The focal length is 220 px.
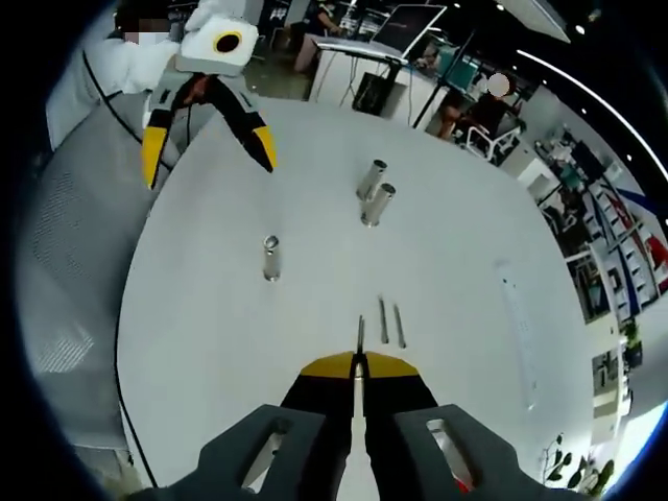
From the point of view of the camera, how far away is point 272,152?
190 millimetres

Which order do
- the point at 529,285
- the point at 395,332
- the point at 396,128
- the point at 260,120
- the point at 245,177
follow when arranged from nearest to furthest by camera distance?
the point at 260,120 → the point at 395,332 → the point at 245,177 → the point at 529,285 → the point at 396,128

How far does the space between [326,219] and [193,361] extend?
0.748ft

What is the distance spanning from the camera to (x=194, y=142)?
0.287m

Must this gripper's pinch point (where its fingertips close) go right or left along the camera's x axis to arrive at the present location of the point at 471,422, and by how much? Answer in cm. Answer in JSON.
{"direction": "right", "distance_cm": 3.5}

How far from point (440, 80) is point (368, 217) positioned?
5.828 ft

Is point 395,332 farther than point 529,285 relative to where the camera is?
No

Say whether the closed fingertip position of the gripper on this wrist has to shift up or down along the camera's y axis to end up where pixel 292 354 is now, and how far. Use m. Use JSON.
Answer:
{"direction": "down", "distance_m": 0.032}

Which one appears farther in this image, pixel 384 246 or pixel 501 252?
pixel 501 252

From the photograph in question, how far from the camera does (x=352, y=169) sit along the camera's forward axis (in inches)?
13.91

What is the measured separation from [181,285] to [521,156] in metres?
3.803

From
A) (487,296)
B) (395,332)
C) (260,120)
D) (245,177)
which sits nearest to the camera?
(260,120)

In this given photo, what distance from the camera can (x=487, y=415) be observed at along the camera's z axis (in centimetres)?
20.1

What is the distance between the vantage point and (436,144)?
54.9 cm

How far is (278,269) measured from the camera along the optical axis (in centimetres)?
21.7

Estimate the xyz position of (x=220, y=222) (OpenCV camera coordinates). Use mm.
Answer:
(-153, -39, 233)

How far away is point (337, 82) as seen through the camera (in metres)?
1.502

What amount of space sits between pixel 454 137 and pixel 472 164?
1772 mm

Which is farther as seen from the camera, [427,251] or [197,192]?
[427,251]

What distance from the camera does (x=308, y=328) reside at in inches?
8.20

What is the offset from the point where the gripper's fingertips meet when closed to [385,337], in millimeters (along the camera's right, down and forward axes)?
(37, 27, 101)

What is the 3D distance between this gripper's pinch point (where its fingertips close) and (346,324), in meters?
0.097

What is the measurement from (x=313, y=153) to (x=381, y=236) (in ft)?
0.613

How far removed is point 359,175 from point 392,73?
63.3 cm

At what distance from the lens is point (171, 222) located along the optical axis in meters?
0.210

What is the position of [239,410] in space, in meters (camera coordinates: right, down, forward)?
(-0.098, 0.141, 0.146)

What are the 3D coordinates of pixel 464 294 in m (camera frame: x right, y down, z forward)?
(0.174, 0.058, 0.293)
